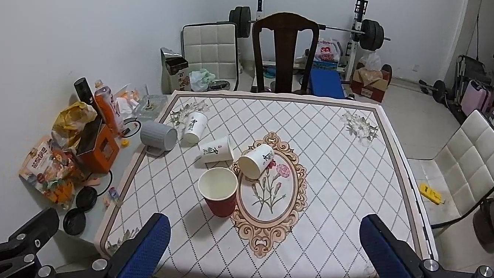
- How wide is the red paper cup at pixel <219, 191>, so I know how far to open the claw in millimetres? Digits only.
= 81
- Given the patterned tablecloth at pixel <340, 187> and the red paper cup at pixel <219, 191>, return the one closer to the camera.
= red paper cup
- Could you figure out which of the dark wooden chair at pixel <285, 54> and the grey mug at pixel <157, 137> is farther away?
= dark wooden chair
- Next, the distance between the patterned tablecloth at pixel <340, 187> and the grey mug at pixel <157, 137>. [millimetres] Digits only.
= 573
